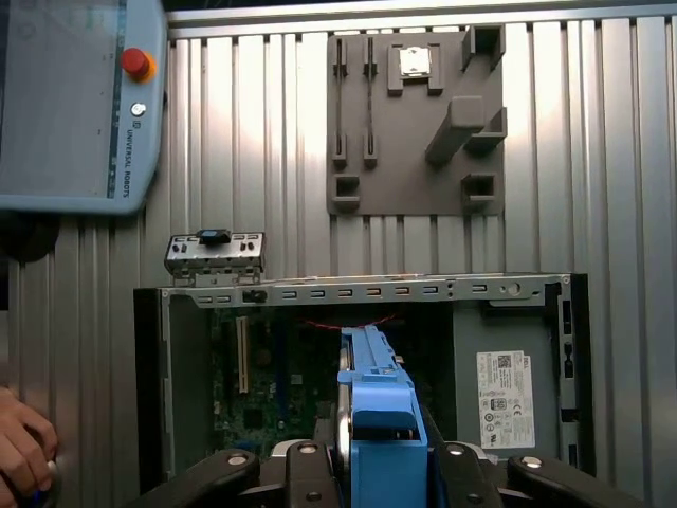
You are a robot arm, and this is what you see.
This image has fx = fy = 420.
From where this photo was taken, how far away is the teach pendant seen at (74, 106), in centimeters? 49.5cm.
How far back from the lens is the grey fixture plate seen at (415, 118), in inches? 19.4in.
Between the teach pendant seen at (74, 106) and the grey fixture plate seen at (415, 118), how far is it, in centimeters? 40.6cm.
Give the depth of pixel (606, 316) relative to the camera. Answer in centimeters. 48.2cm.
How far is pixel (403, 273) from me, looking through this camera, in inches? 19.5in.
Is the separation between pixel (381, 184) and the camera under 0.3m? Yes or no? No.
